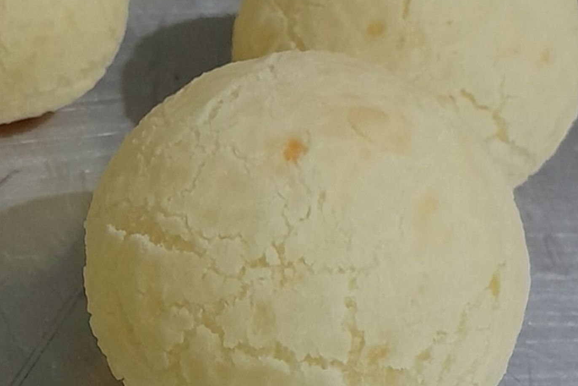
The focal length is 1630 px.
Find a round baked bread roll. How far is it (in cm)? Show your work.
Location: (305, 264)
Edges: (92, 203), (518, 328)
Size in pixels = sqrt((518 - 92)^2 + (328 - 203)^2) = 444 px
Physical size ≈ 5.4 cm
Depth = focal length * physical size / size in pixels = 1630 * 5.4 / 444 = 19.8 cm
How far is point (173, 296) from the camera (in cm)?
19.8
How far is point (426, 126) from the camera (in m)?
0.204
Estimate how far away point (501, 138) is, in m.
0.235
